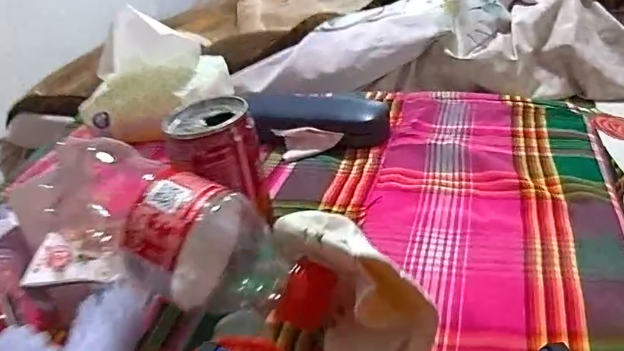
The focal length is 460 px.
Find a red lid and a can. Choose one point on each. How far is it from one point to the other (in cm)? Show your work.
Red lid: at (307, 301), depth ≈ 19.3 cm
Can: at (211, 141), depth ≈ 21.5 cm
Offset across the image ≈ 9.1 cm
Depth offset = 21.5 - 19.3 = 2.2 cm
Straight-line distance = √(offset across the image² + depth offset²) = √(9.1² + 2.2²) = 9.4 cm
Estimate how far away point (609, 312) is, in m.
0.210
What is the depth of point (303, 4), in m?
1.027
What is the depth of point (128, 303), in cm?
19.9
